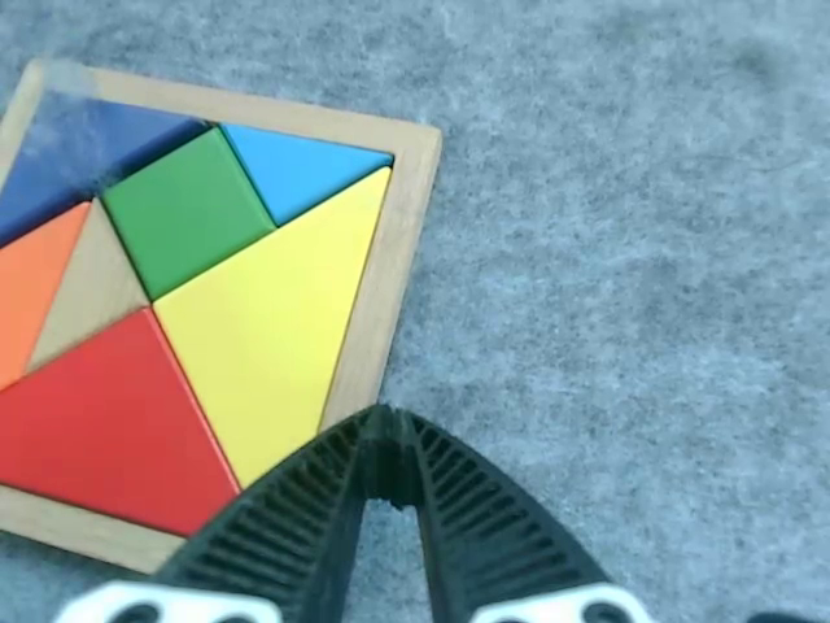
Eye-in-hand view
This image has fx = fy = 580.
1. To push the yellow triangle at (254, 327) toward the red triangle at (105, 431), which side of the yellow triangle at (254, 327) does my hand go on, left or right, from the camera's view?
Right
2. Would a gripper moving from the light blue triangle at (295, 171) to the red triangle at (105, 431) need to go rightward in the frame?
No
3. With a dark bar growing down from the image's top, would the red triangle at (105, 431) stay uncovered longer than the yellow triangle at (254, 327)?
Yes
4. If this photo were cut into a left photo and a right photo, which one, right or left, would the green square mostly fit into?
Left
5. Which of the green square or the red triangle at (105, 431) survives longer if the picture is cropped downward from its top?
The red triangle
